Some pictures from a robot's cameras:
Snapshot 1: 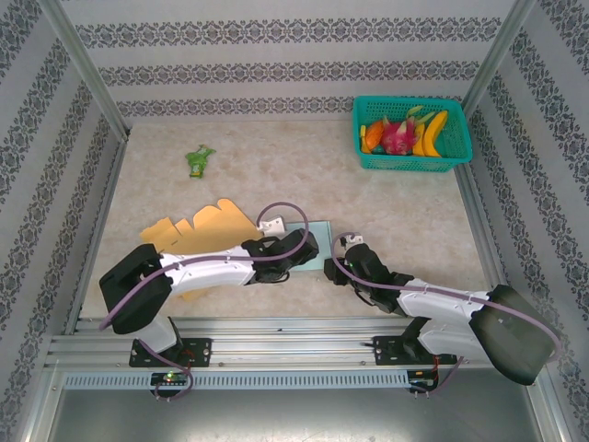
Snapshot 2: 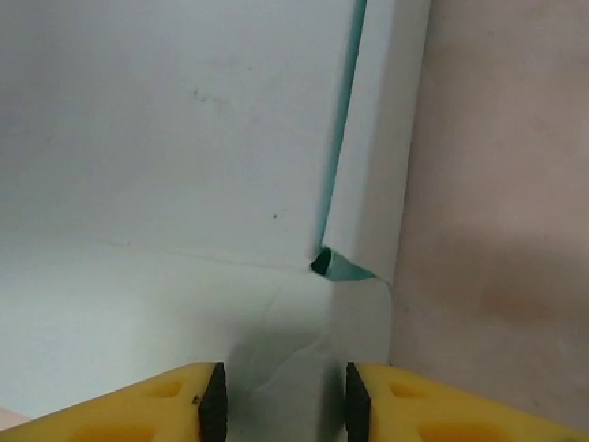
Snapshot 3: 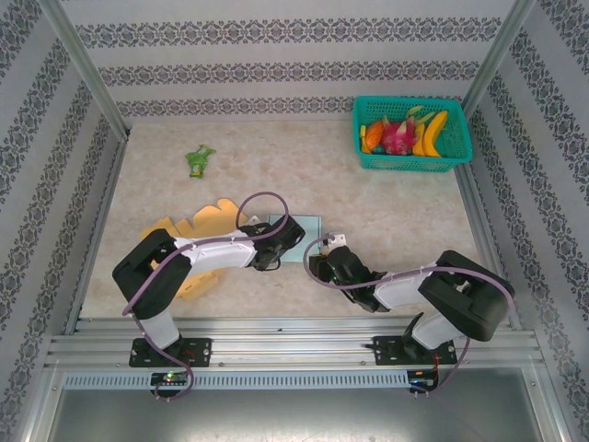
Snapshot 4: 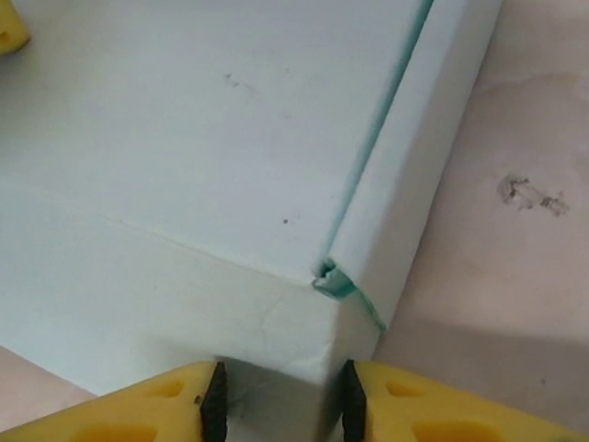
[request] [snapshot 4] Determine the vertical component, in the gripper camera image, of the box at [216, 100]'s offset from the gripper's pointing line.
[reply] up 4.4cm
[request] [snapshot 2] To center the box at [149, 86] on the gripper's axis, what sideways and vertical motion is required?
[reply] left 2.9cm, then up 4.3cm
